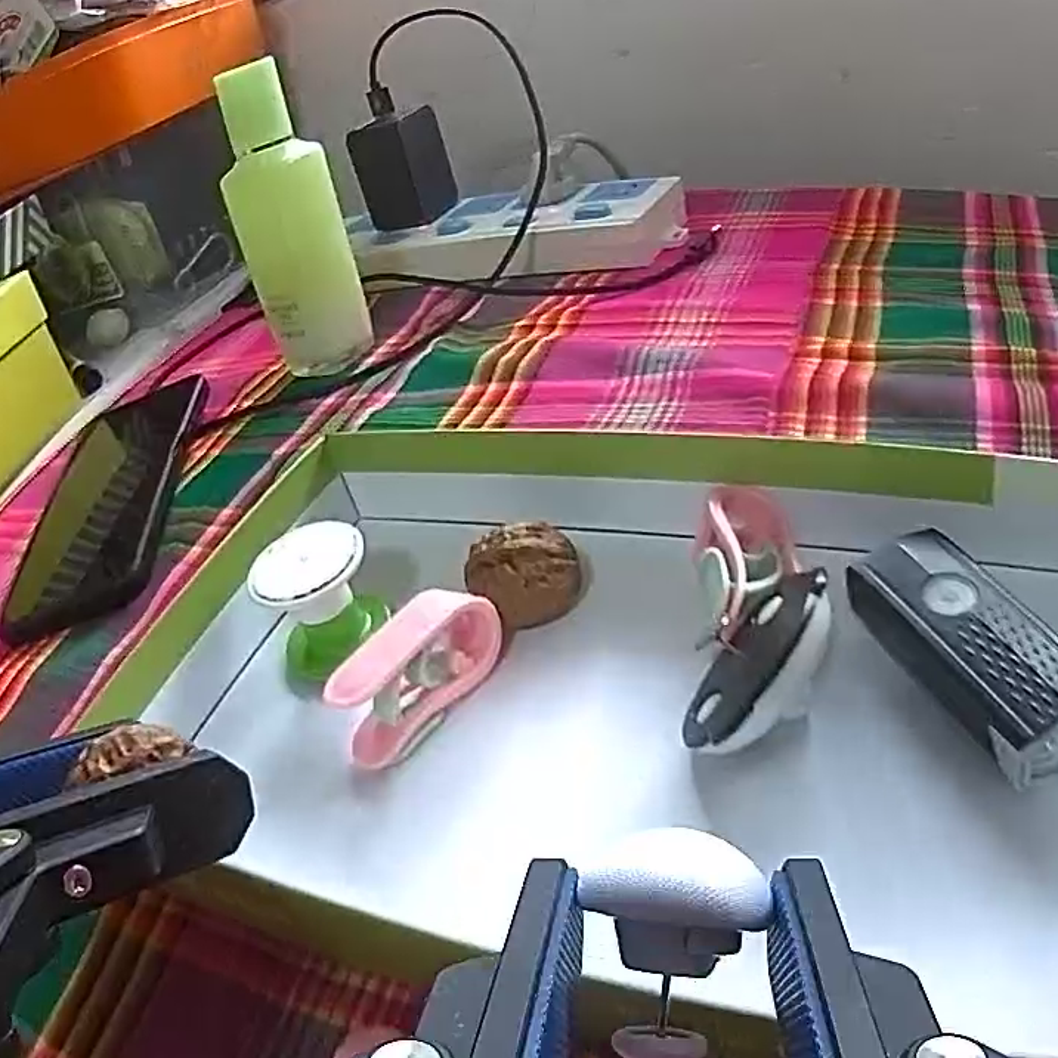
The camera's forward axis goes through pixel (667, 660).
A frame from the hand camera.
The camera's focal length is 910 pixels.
What is the 3D position of the white mushroom-shaped knob relative to the camera, given as x, y, z in cm with axes x forward, y right, z down?
(10.9, 0.2, 2.8)
Relative to the camera, where is the pink clip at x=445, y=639? Axes are x forward, y right, z down; units are cm.
(22.0, -5.4, -0.5)
